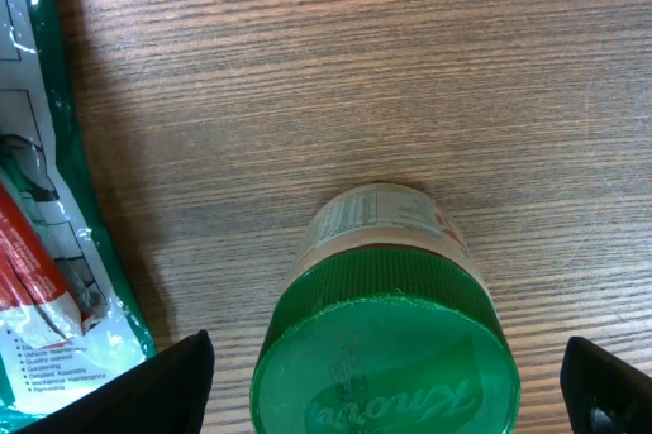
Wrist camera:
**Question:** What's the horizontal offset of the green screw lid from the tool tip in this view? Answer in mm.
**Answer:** 1 mm to the left

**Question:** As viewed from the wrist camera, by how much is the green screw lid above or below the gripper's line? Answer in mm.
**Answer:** 4 mm up

